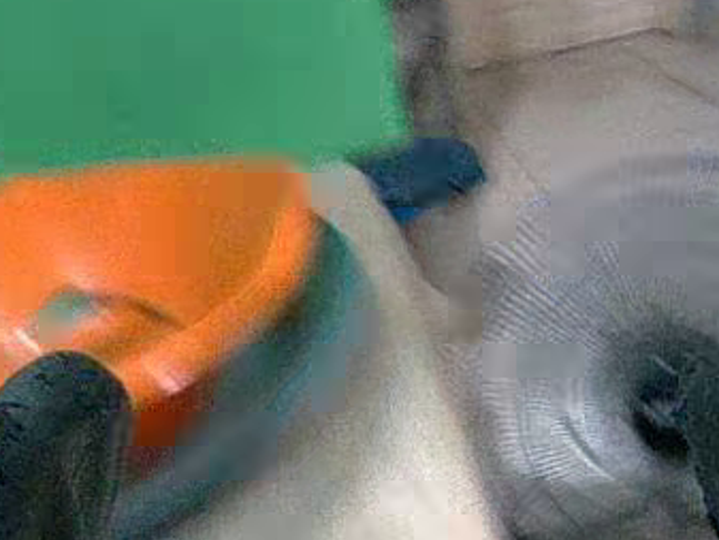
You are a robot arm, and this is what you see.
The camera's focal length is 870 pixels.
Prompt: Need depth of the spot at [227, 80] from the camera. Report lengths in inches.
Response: 17.9 in.

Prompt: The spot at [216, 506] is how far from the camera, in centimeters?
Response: It's about 24.7 cm away.

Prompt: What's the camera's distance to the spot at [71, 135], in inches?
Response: Estimated at 18.0 in.

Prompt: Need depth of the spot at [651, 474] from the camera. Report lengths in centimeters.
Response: Around 75.4 cm.

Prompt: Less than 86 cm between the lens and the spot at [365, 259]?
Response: yep

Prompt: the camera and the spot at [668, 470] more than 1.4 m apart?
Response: nope

